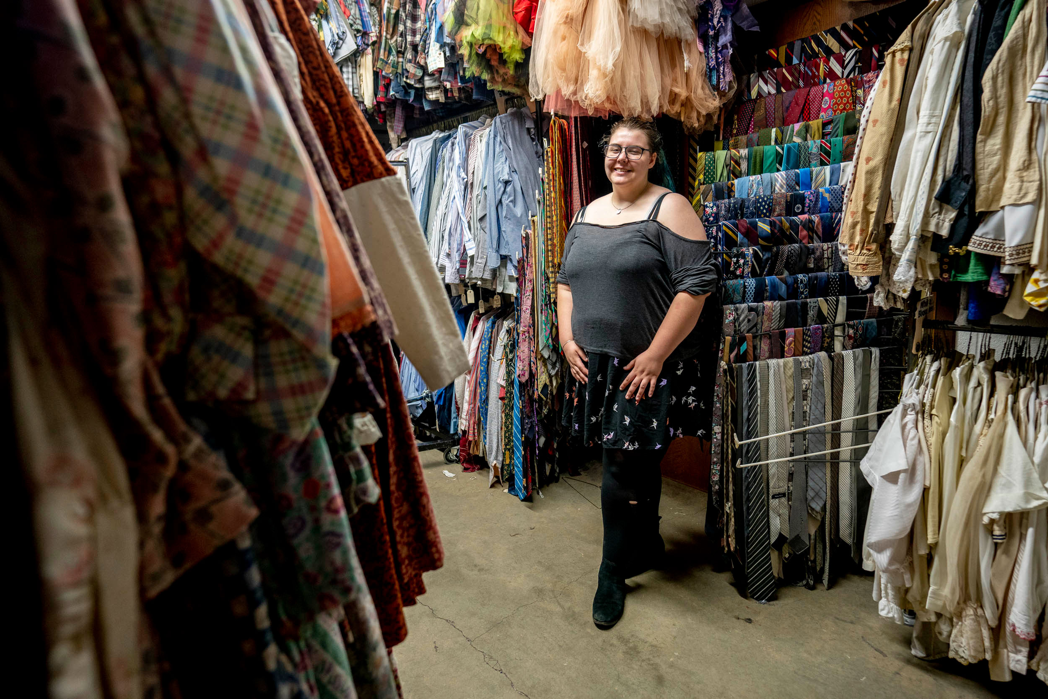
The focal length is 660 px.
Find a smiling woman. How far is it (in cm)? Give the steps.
Pixel: (632, 345)
Endpoints: (611, 626), (636, 118)
Apparent span = sqrt((636 - 611)**2 + (626 - 118)**2) = 509 px
Actual span ~ 162.7 cm
Depth = focal length * actual span / apparent span = 660 * 162.7 / 509 = 211.0 cm
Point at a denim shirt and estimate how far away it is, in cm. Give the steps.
Pixel: (512, 183)
Endpoints: (510, 273), (517, 109)
Apparent span = sqrt((517 - 510)**2 + (273 - 109)**2) = 164 px
Actual span ~ 72.1 cm
Depth = focal length * actual span / apparent span = 660 * 72.1 / 164 = 290.2 cm
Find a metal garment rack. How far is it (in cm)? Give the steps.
Pixel: (818, 324)
Endpoints: (730, 336), (904, 315)
Apparent span = sqrt((904 - 730)**2 + (336 - 315)**2) = 175 px
Actual span ~ 56.0 cm
Depth = focal length * actual span / apparent span = 660 * 56.0 / 175 = 211.2 cm
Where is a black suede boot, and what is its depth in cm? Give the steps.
Pixel: (609, 596)
Endpoints: (606, 630), (611, 562)
Apparent span = sqrt((611 - 606)**2 + (630 - 562)**2) = 68 px
Actual span ~ 22.0 cm
Depth = focal length * actual span / apparent span = 660 * 22.0 / 68 = 213.5 cm
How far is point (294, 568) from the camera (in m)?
0.854
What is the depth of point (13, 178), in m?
0.678
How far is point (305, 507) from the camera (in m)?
0.842
